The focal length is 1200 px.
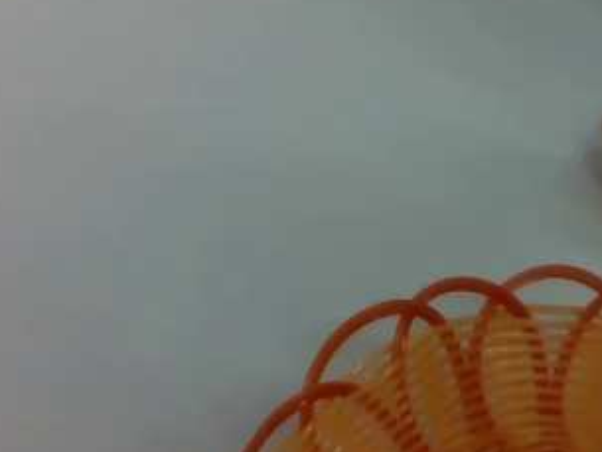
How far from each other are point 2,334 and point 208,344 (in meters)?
0.06

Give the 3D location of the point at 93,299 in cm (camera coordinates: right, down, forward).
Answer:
(-6.0, 2.1, 35.1)

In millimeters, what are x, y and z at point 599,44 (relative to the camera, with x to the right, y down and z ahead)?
(120, -73, 487)

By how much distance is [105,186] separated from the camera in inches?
15.31

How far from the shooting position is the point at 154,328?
0.34 metres

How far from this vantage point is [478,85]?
455 mm

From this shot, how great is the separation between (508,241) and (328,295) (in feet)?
0.22

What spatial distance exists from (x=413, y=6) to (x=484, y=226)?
0.13m

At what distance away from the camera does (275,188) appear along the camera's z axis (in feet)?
1.30

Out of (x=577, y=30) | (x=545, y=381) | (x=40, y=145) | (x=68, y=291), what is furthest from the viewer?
(x=577, y=30)

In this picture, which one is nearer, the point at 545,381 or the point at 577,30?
the point at 545,381

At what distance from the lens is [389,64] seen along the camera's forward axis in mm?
460

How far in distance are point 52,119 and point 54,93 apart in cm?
1.4

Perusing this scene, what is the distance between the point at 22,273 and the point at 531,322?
149mm

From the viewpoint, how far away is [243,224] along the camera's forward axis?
0.38 m

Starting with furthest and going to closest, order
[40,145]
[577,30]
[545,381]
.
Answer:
[577,30] → [40,145] → [545,381]

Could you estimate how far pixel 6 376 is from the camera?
1.068 ft

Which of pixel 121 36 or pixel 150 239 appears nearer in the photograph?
pixel 150 239

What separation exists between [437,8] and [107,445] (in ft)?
0.84

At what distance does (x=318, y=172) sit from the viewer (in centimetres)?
40.6

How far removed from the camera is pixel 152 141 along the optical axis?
0.41 meters

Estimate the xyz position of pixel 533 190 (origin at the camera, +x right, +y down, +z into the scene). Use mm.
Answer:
(80, -12, 412)
